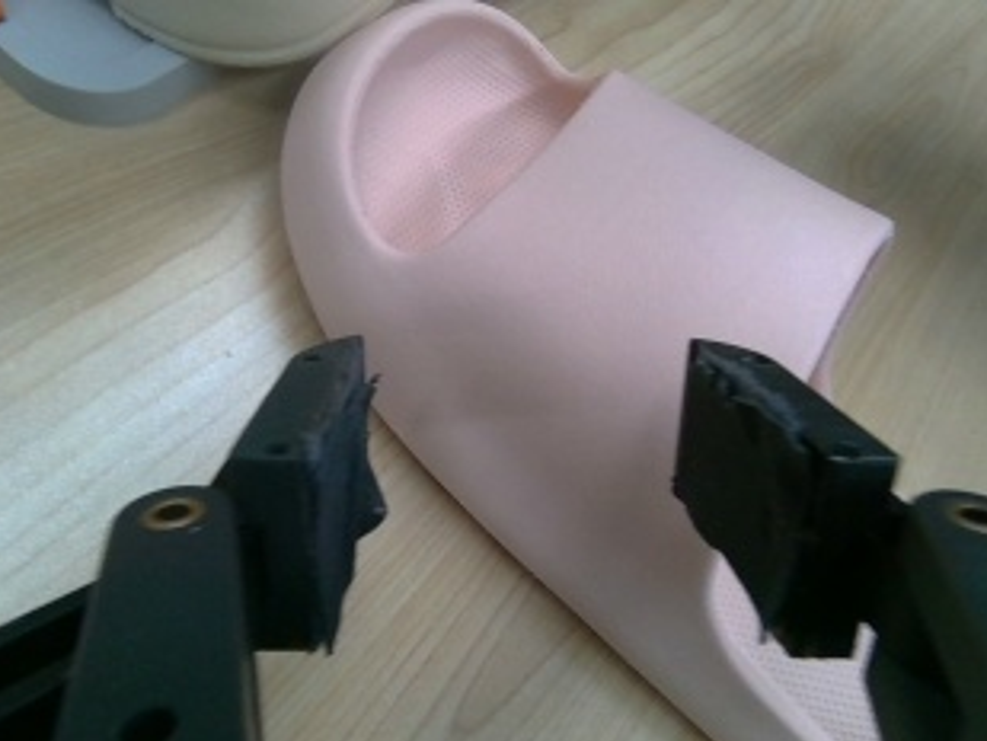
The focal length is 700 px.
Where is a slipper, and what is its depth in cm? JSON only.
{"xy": [544, 231], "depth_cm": 14.6}
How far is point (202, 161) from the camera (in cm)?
18.1
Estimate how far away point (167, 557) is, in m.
0.063
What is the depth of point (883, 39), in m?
0.353
